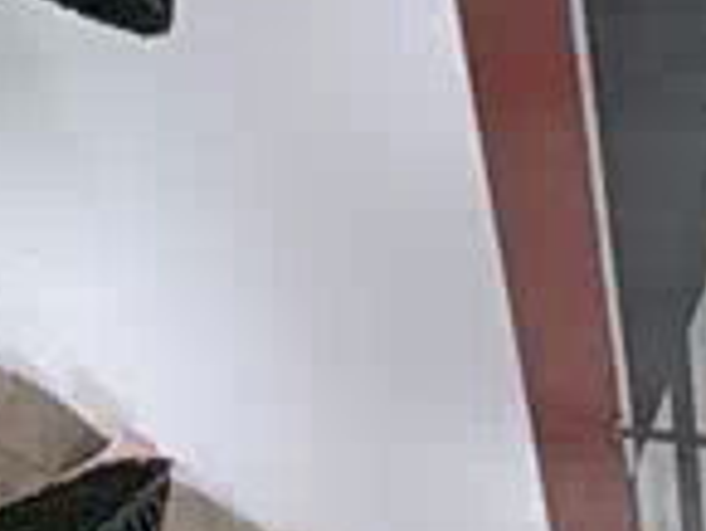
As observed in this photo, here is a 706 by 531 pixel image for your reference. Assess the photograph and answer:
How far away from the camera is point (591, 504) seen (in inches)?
136.82

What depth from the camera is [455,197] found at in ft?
1.745

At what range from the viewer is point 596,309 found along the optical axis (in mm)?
3391

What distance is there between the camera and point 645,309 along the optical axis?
153.78 inches

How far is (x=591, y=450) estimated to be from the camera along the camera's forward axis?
135.57 inches
